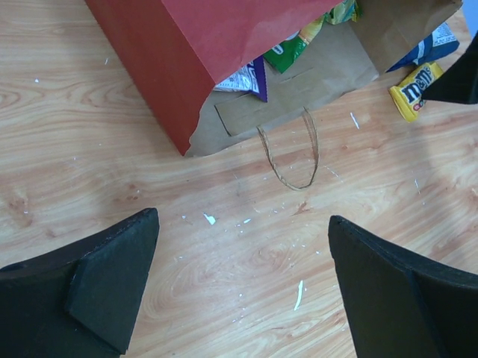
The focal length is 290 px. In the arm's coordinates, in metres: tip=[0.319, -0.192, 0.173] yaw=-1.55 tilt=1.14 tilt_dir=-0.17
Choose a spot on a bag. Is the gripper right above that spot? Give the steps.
Bag: at (178, 48)
Spot straight below the gripper: (182, 231)
Error right in the picture ~ -0.038 m
Error up in the picture ~ 0.101 m
Picture right, in the arm's axes = (cos(yaw), sin(yaw)) = (cos(-1.55), sin(-1.55)) = (0.021, -1.000)
Picture up, in the arm's axes = (-sin(yaw), cos(yaw)) = (1.000, 0.021)
Move = error right * picture right + error up * picture up = -0.038 * (0.021, -1.000) + 0.101 * (1.000, 0.021) = (0.100, 0.040) m
Target = tip + move = (0.319, -0.192) + (0.100, 0.040) = (0.419, -0.152) m
Distance to move = sqrt(0.100**2 + 0.040**2) = 0.108 m
Lined up (within 0.02 m)? 0.108 >= 0.02, so no
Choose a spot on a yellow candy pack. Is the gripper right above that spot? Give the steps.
Yellow candy pack: at (405, 93)
Spot straight below the gripper: (182, 231)
Error right in the picture ~ 0.319 m
Error up in the picture ~ 0.222 m
Picture right, in the arm's axes = (cos(yaw), sin(yaw)) = (cos(-1.55), sin(-1.55)) = (0.021, -1.000)
Picture up, in the arm's axes = (-sin(yaw), cos(yaw)) = (1.000, 0.021)
Move = error right * picture right + error up * picture up = 0.319 * (0.021, -1.000) + 0.222 * (1.000, 0.021) = (0.229, -0.314) m
Target = tip + move = (0.319, -0.192) + (0.229, -0.314) = (0.548, -0.506) m
Distance to move = sqrt(0.229**2 + (-0.314)**2) = 0.389 m
Lined up (within 0.02 m)? 0.389 >= 0.02, so no
